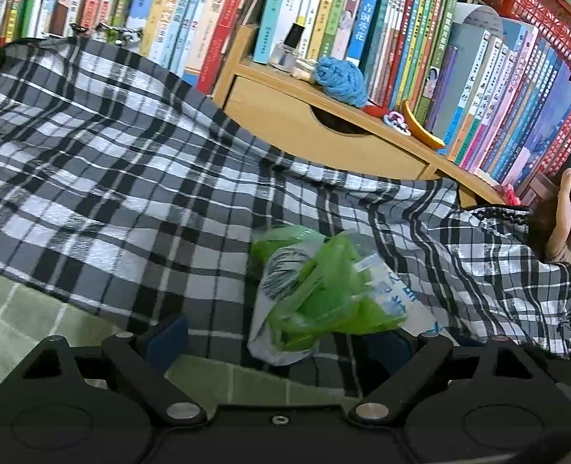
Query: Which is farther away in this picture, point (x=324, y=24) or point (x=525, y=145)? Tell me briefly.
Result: Point (x=525, y=145) lies farther out.
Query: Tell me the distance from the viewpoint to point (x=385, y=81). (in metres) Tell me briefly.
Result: 0.357 metres from the camera.
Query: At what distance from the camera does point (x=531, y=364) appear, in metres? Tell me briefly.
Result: I'd say 0.065 metres.
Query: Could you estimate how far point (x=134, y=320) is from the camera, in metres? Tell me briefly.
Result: Looks like 0.148 metres.
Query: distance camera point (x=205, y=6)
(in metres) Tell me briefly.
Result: Depth: 0.267 metres.
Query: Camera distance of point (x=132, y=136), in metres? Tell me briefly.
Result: It's roughly 0.273 metres from the lens.
